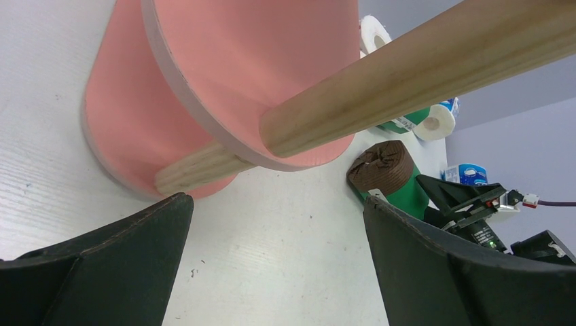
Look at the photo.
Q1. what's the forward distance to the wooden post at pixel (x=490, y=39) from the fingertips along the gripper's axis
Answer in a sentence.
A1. For the fingertips to be even with the wooden post at pixel (x=490, y=39), the arm must advance 0.5 centimetres.

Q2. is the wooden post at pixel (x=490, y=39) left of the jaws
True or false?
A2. False

